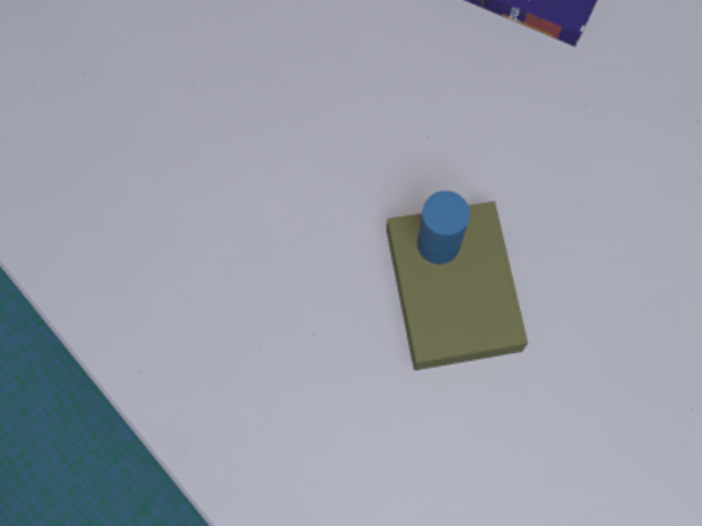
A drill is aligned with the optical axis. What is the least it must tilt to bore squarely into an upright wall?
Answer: approx. 72°
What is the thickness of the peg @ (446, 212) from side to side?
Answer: approx. 0.023 m
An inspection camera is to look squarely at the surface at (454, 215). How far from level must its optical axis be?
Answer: approx. 90°
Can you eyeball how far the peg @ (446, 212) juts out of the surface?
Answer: approx. 0.046 m
